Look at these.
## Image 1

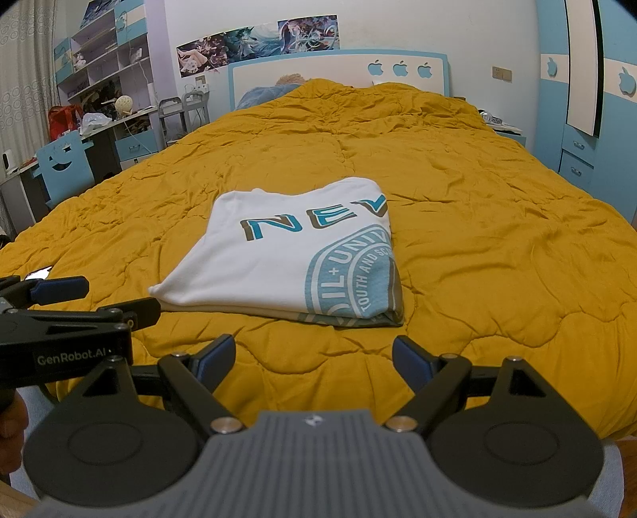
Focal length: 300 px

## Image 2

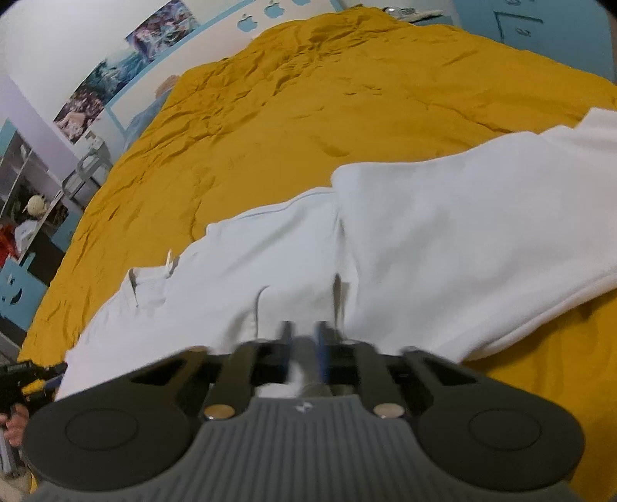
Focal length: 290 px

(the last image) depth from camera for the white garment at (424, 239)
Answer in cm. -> 17.0 cm.
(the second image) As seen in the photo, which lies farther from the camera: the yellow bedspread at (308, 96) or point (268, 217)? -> The yellow bedspread at (308, 96).
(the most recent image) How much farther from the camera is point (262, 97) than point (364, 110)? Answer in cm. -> 35.0 cm.
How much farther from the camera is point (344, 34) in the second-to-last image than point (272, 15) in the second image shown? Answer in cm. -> 42.7 cm.
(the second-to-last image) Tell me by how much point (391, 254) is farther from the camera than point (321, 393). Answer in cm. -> 9.6 cm.
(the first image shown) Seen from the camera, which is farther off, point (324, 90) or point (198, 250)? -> Point (324, 90).
